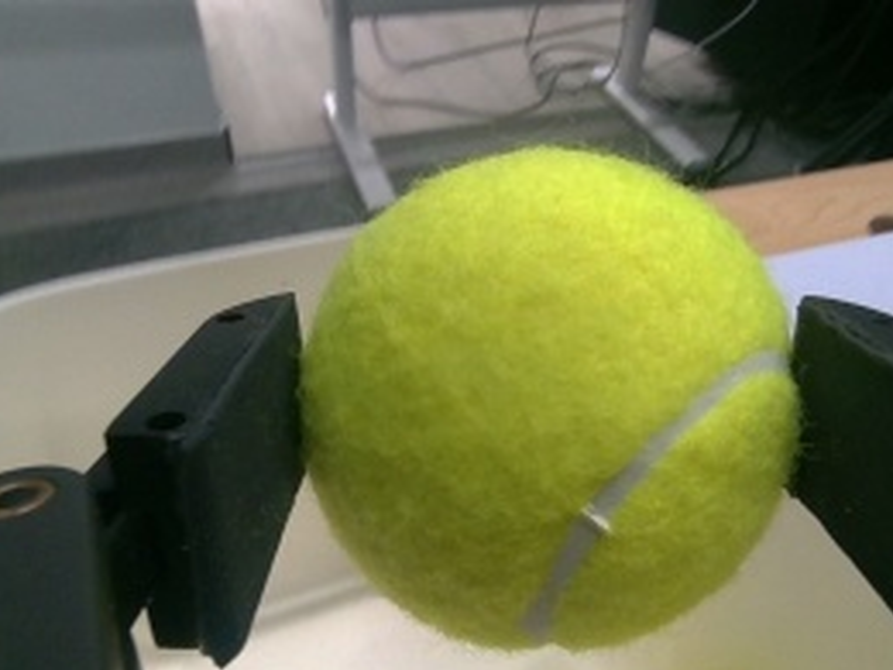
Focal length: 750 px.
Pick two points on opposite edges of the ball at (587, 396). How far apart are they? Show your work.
True size: about 6.6 cm
Edges: (303, 396), (795, 396)
Size in the image = 795 - 303 = 492 px
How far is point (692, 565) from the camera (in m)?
0.094
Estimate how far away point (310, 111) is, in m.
1.849
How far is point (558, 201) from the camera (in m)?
0.090
